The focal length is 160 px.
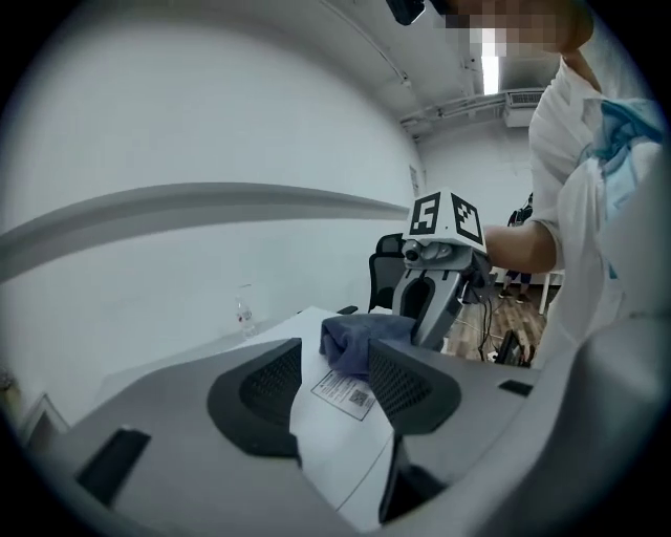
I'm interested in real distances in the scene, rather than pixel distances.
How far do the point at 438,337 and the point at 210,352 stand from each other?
0.831 metres

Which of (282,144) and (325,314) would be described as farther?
(282,144)

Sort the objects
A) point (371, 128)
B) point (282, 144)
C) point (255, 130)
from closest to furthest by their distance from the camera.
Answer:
point (255, 130) < point (282, 144) < point (371, 128)

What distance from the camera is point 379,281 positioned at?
1197 mm

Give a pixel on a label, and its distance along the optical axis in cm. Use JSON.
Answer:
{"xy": [346, 390], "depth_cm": 14.1}

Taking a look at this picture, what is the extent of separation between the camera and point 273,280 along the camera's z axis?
0.874 metres

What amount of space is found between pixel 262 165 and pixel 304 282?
72.3 centimetres

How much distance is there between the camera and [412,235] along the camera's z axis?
0.628 feet

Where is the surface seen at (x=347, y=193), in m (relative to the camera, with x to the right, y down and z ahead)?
(0.088, -0.529, 1.085)

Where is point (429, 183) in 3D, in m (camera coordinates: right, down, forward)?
(1.857, -1.650, 2.647)

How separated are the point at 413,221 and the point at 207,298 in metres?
0.867

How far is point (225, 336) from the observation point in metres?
0.683

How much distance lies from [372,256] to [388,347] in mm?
1197

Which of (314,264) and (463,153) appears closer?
(314,264)

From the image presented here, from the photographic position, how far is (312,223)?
1052mm

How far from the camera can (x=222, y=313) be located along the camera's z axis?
0.680 m

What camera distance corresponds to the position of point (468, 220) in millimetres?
138

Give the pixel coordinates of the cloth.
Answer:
(356,338)

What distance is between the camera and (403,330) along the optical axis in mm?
151
